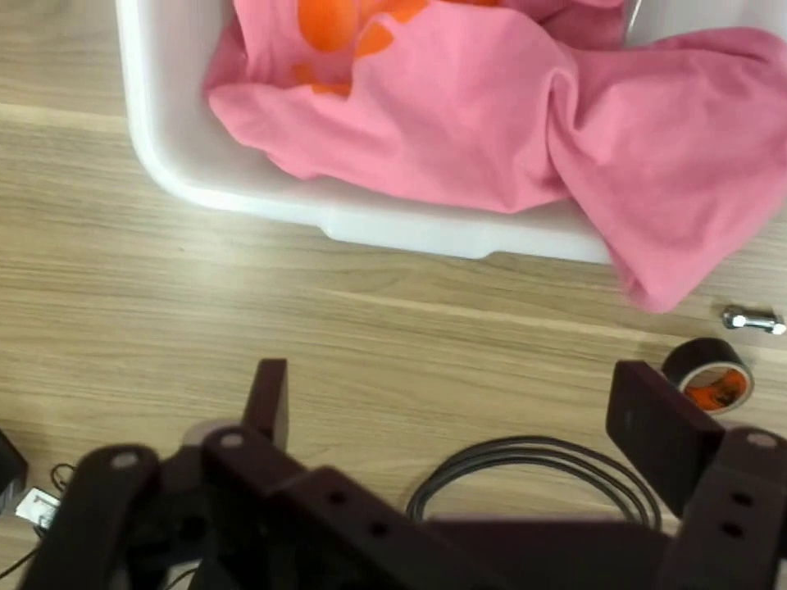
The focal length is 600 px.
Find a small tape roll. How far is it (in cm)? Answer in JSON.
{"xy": [705, 369], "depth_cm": 39.5}
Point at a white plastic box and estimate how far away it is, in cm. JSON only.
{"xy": [209, 170], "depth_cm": 29.4}
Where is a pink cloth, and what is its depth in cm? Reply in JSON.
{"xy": [479, 107], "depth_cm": 27.6}
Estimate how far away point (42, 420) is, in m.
0.539
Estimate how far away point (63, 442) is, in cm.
55.0
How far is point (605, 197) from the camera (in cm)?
25.9
